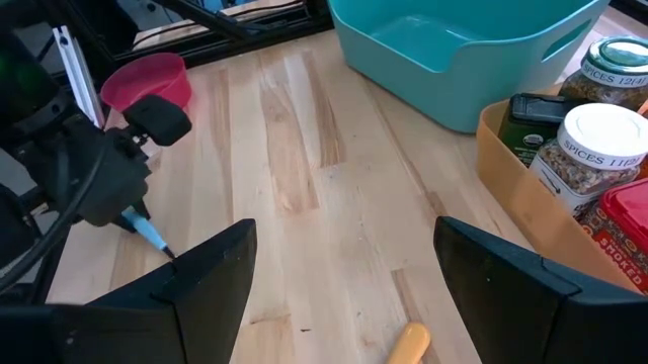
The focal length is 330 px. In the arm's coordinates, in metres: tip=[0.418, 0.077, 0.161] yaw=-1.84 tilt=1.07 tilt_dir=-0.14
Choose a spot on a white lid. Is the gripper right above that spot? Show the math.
White lid: at (603, 129)
Going straight down, the gripper lands at: (390, 352)
Offset right in the picture ≈ 0.144 m
Offset up in the picture ≈ 0.090 m
Picture right, in the arm's axes = (cos(yaw), sin(yaw)) = (cos(-1.84), sin(-1.84)) = (-0.266, -0.964)
Picture up, in the arm's axes = (-sin(yaw), cos(yaw)) = (0.964, -0.266)
Move = offset right * picture right + offset up * picture up = 0.144 * (-0.266, -0.964) + 0.090 * (0.964, -0.266) = (0.048, -0.163) m
New position = tip + move = (0.418, 0.077) + (0.048, -0.163) = (0.466, -0.086) m
Length of the move = sqrt(0.048^2 + (-0.163)^2) = 0.170 m
Lined up (within 0.02 m)? 0.170 >= 0.02, so no
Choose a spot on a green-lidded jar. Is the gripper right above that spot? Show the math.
Green-lidded jar: at (609, 81)
Going straight down, the gripper lands at: (390, 352)
Offset right in the picture ≈ 0.177 m
Offset up in the picture ≈ 0.142 m
Picture right, in the arm's axes = (cos(yaw), sin(yaw)) = (cos(-1.84), sin(-1.84)) = (-0.266, -0.964)
Picture up, in the arm's axes = (-sin(yaw), cos(yaw)) = (0.964, -0.266)
Move = offset right * picture right + offset up * picture up = 0.177 * (-0.266, -0.964) + 0.142 * (0.964, -0.266) = (0.090, -0.208) m
New position = tip + move = (0.418, 0.077) + (0.090, -0.208) = (0.508, -0.131) m
Length of the move = sqrt(0.090^2 + (-0.208)^2) = 0.227 m
Lined up (within 0.02 m)? 0.227 >= 0.02, so no
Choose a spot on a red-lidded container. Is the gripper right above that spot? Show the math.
Red-lidded container: at (615, 221)
Going straight down, the gripper lands at: (390, 352)
Offset right in the picture ≈ 0.142 m
Offset up in the picture ≈ 0.047 m
Picture right, in the arm's axes = (cos(yaw), sin(yaw)) = (cos(-1.84), sin(-1.84)) = (-0.266, -0.964)
Picture up, in the arm's axes = (-sin(yaw), cos(yaw)) = (0.964, -0.266)
Move = offset right * picture right + offset up * picture up = 0.142 * (-0.266, -0.964) + 0.047 * (0.964, -0.266) = (0.008, -0.149) m
New position = tip + move = (0.418, 0.077) + (0.008, -0.149) = (0.426, -0.072) m
Length of the move = sqrt(0.008^2 + (-0.149)^2) = 0.149 m
Lined up (within 0.02 m)? 0.149 >= 0.02, so no
